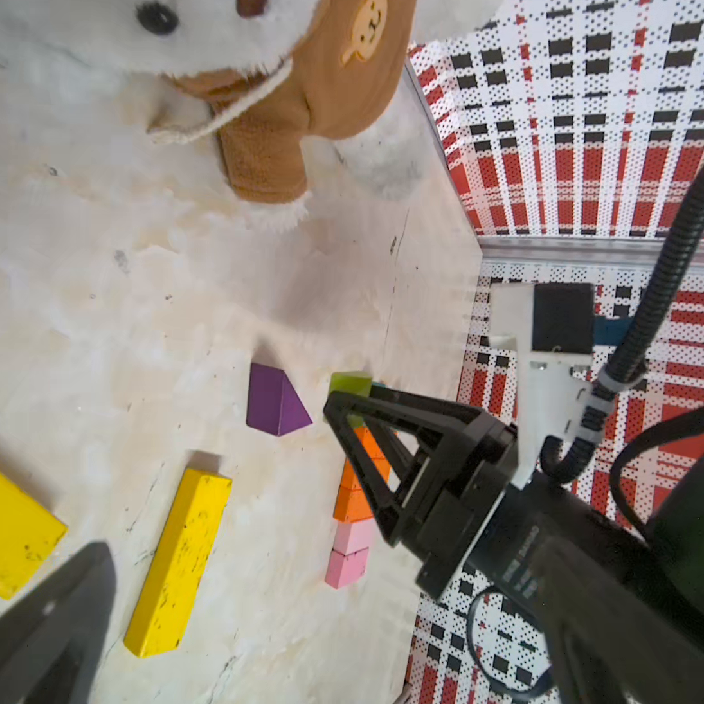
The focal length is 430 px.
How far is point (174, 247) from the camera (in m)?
0.230
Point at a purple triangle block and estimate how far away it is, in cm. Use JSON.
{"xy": [276, 409], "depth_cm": 28.1}
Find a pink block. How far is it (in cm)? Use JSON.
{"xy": [348, 567], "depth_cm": 43.1}
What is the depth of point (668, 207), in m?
0.613
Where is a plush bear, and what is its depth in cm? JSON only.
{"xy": [276, 28], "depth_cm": 14.6}
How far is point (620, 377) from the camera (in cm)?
20.4
